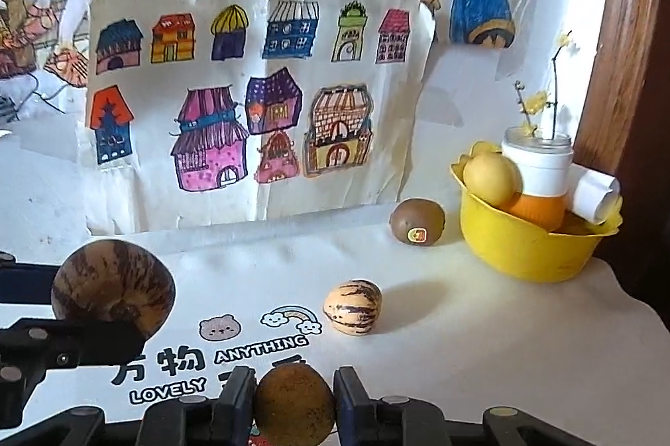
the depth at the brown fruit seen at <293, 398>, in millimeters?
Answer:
125
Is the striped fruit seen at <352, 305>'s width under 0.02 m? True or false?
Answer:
False.
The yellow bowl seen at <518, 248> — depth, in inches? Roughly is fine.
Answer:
19
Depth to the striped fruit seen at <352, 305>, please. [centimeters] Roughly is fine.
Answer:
44
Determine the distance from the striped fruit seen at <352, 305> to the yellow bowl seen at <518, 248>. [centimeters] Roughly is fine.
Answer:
20
